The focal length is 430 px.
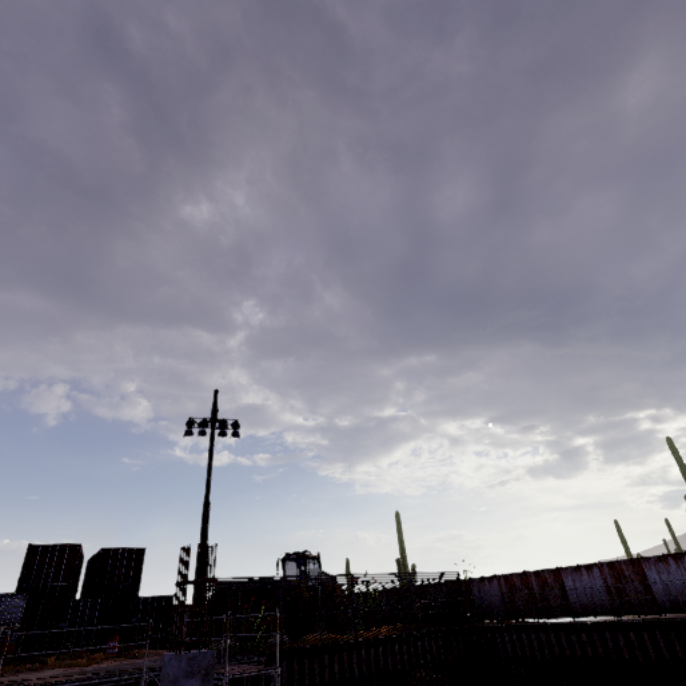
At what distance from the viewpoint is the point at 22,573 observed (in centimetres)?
2091

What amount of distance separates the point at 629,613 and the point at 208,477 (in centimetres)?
2044

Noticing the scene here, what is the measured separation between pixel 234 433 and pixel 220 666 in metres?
10.5

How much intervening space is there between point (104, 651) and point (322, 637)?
10660 millimetres

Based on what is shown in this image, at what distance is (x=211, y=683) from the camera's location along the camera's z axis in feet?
20.4

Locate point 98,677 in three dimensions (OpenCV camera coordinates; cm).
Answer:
(-738, 1012, 1258)

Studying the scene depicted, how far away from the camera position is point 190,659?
619 centimetres

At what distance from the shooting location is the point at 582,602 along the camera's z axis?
21.7 meters

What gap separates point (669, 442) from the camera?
30.3 meters

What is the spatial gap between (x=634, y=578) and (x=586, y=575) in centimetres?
219

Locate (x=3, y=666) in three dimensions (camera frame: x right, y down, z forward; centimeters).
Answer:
(-1266, 1213, 1546)

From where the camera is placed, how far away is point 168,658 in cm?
629

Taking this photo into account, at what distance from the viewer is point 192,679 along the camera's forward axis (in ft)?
20.0

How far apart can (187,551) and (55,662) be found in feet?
56.1

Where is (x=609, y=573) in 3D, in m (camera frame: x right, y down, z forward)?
(12.84, 11.32, 21.20)

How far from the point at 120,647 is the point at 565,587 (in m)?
22.7

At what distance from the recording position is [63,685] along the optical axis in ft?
38.4

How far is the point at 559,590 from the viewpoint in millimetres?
20737
